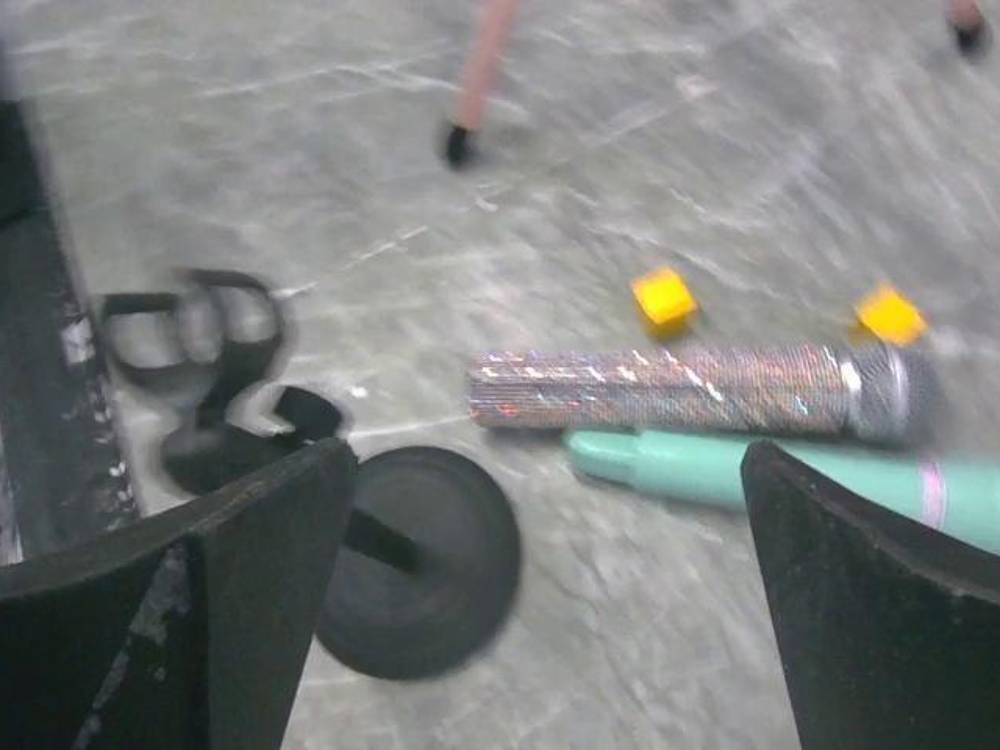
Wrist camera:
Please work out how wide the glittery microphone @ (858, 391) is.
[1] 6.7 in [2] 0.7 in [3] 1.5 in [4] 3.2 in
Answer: 3
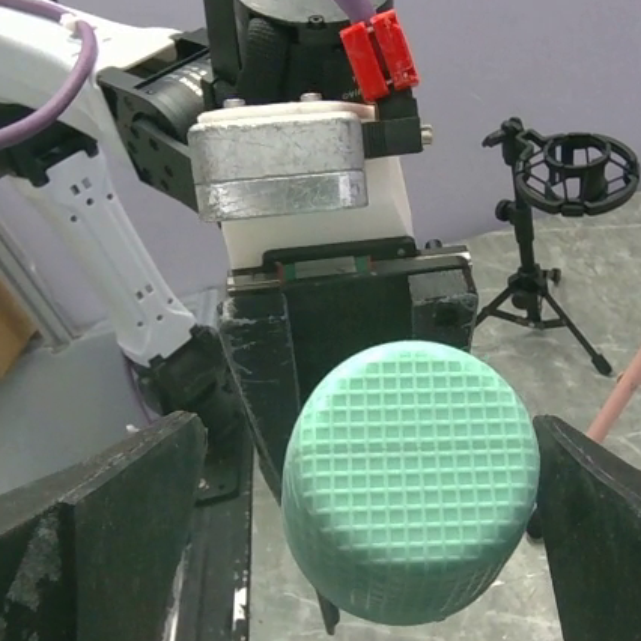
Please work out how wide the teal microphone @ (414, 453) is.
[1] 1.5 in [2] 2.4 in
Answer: 1
